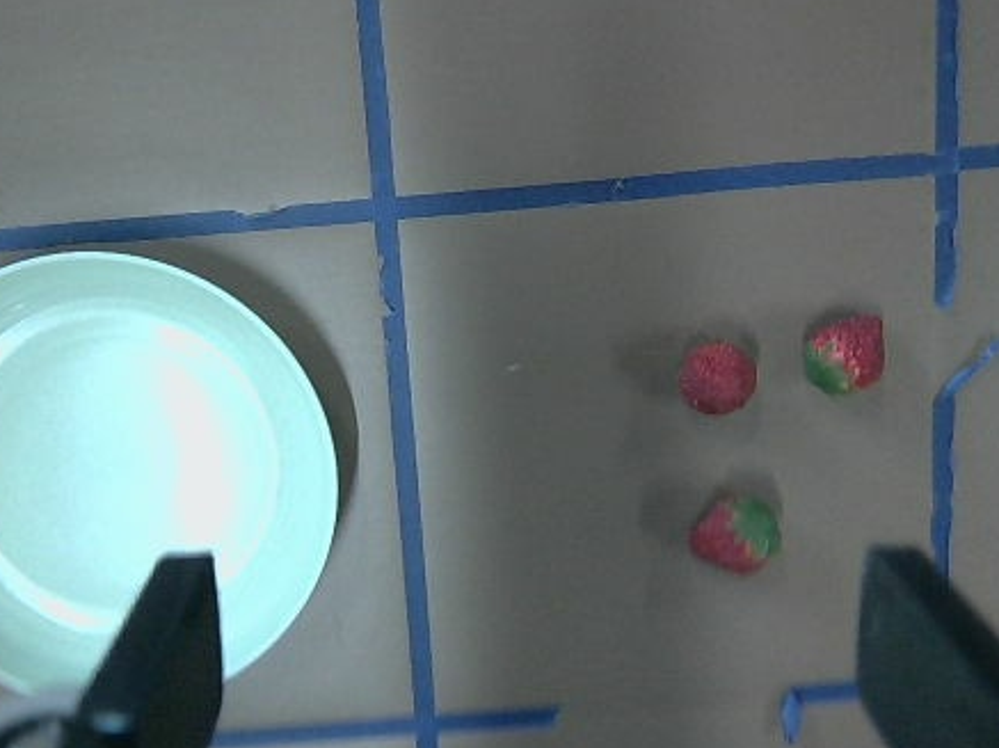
1. To grasp the bumpy strawberry at [844, 348], what opening width is needed (inches)? Return JSON.
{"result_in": 1.2}
2. Distance of the plate at [92, 412] relative to the bumpy strawberry at [844, 348] (inches)? Return JSON.
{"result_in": 12.6}
